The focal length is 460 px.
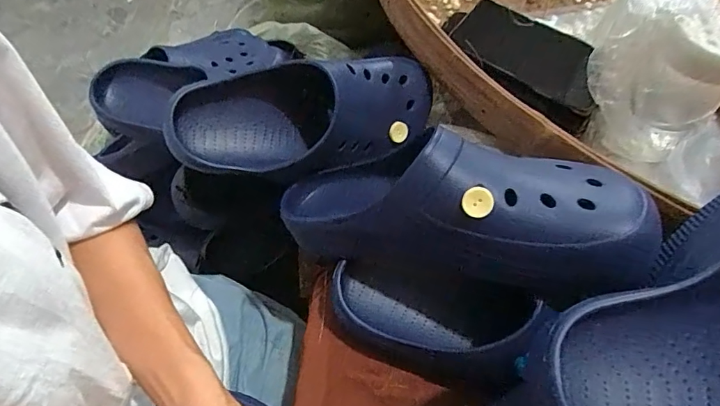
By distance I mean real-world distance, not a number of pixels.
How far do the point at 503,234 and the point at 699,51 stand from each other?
0.251 metres

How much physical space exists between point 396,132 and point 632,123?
23.0 centimetres

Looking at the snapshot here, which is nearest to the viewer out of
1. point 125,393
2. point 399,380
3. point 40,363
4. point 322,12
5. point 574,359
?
point 40,363

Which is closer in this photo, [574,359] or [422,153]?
[574,359]

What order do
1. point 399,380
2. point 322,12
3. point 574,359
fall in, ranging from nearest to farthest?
point 574,359
point 399,380
point 322,12

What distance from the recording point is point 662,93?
41.9cm

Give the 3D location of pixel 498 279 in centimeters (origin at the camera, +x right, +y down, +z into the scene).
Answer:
(10.3, 5.7, 34.6)

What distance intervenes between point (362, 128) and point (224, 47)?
1.151ft

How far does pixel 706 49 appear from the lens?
15.11 inches

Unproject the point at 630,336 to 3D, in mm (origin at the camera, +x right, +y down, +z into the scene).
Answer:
(147, 72, 251)

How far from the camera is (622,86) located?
1.403 ft

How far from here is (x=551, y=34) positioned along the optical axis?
0.514 meters

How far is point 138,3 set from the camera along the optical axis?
67.04 inches

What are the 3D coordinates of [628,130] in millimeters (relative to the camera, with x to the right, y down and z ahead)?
(265, -72, 458)

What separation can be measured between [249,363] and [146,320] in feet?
0.627

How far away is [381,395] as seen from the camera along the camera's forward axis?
1.314ft

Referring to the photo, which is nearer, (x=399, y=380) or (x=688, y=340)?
(x=688, y=340)

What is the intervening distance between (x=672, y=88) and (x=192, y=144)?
16.86 inches

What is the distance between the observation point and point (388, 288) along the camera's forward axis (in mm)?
420

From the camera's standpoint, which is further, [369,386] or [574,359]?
[369,386]

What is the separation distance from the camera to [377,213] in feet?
1.171

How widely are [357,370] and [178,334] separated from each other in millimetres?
162

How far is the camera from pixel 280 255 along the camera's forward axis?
61.6cm
